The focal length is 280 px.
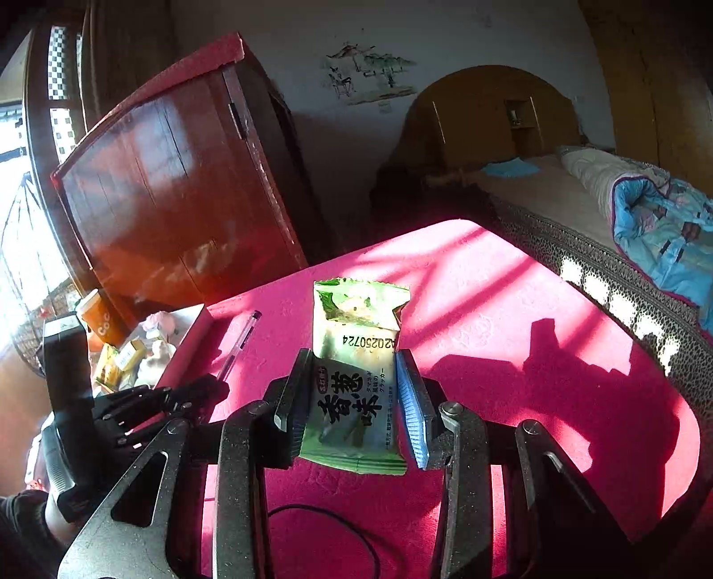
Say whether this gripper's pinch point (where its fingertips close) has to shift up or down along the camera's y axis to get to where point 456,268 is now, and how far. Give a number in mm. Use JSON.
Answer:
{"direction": "up", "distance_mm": 69}

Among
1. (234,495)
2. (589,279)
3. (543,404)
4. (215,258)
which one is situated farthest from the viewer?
(589,279)

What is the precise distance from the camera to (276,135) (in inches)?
22.95

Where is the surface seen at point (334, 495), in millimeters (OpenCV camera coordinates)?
(-15, 168, 179)

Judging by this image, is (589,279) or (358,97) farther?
(358,97)

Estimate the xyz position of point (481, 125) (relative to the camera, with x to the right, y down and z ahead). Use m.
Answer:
(0.871, -1.124, 1.469)

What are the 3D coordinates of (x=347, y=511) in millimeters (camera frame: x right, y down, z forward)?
(-5, 173, 164)

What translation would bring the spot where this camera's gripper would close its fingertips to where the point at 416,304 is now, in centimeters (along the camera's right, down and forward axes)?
(8.1, -1.8, 22.2)

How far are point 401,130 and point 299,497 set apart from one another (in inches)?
75.13

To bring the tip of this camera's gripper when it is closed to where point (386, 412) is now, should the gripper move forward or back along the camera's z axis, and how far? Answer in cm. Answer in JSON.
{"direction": "back", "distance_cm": 3.1}

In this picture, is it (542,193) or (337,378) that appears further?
(542,193)

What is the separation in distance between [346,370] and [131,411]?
0.185 m

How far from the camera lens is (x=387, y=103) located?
58.57 inches

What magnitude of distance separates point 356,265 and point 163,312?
0.420 m

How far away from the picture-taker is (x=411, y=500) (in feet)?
0.520

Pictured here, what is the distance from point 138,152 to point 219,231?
10.32 inches

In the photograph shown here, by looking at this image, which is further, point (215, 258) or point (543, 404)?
point (215, 258)

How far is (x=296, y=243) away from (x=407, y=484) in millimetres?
457

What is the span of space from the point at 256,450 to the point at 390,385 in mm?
59

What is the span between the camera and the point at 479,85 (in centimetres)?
136.8

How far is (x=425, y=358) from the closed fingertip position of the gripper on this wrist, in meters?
0.167

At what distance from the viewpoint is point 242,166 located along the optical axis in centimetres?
43.8

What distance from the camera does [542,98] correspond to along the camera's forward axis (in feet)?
4.563

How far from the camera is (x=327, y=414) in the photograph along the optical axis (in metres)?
0.097

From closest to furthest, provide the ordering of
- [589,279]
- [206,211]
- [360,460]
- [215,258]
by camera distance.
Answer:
[360,460], [206,211], [215,258], [589,279]

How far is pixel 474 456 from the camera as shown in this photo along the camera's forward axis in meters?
0.054

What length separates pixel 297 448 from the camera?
2.90 inches
